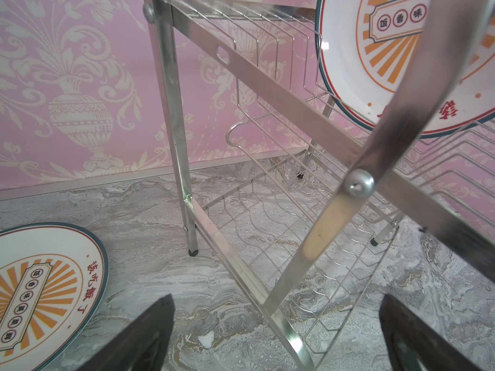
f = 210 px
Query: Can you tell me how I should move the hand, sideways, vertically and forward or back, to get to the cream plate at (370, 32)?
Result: 3.8 inches to the right, 4.8 inches up, 7.9 inches forward
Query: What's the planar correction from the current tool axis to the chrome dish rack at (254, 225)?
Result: 1.8 inches to the left, 7.0 inches down
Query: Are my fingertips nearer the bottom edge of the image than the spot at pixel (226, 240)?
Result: yes
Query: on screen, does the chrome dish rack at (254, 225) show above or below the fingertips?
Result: above
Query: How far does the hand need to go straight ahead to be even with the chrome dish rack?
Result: 11.6 inches
